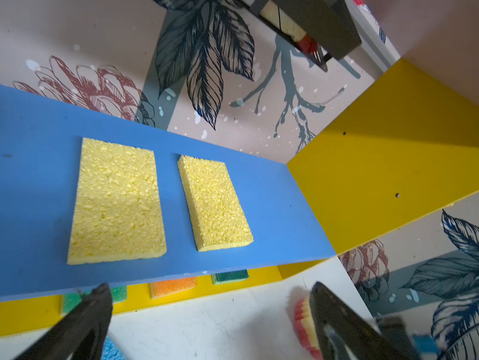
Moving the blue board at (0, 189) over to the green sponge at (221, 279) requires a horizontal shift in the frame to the right.
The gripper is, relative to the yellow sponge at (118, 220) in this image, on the right.
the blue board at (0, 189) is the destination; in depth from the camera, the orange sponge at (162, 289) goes closer
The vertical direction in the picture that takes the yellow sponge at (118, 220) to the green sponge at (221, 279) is down.
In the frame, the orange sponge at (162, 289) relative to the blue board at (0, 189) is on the right.
